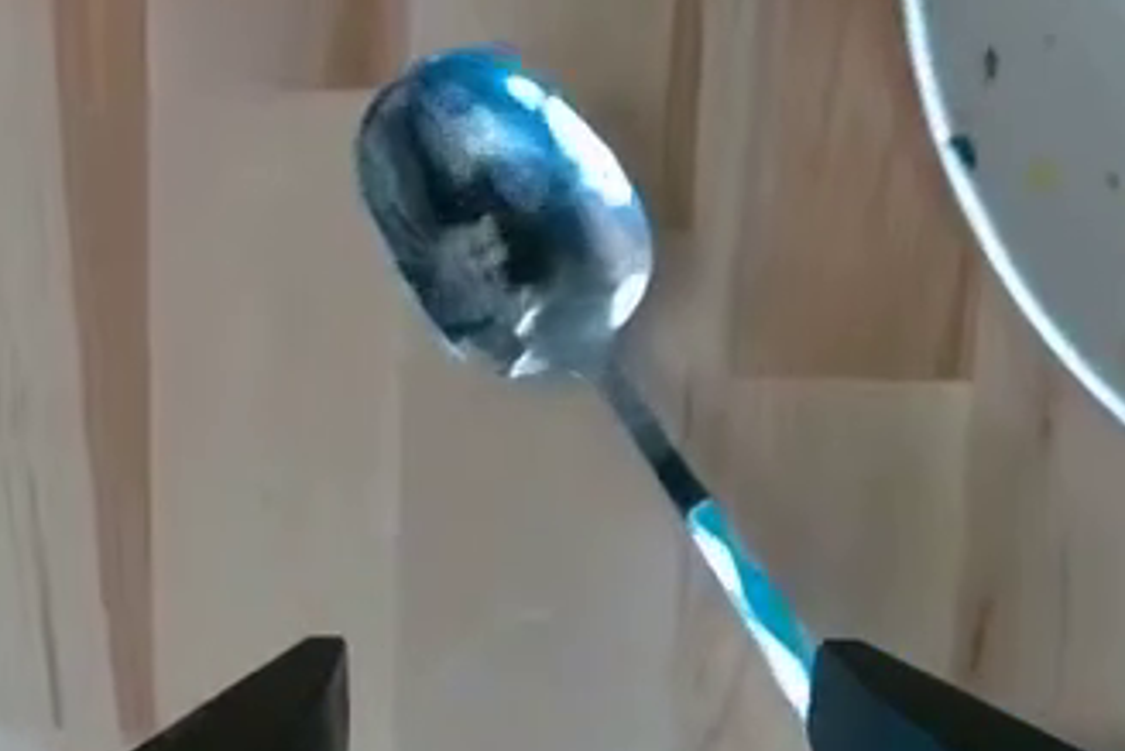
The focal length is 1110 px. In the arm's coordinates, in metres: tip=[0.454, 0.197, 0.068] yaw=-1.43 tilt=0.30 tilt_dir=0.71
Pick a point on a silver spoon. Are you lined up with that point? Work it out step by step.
Silver spoon: at (502, 204)
Spot straight below the gripper: (640, 579)
Offset right in the picture: about -0.020 m
Offset up in the picture: about 0.058 m
Picture right, in the arm's axes = (cos(yaw), sin(yaw)) = (cos(-1.43), sin(-1.43)) = (0.140, -0.990)
Picture up, in the arm's axes = (-sin(yaw), cos(yaw)) = (0.990, 0.140)
Move = offset right * picture right + offset up * picture up = -0.020 * (0.140, -0.990) + 0.058 * (0.990, 0.140) = (0.055, 0.028) m
New position = tip + move = (0.454, 0.197) + (0.055, 0.028) = (0.509, 0.225) m
Distance to move = sqrt(0.055^2 + 0.028^2) = 0.062 m
Lined up (within 0.02 m)? 0.062 >= 0.02, so no
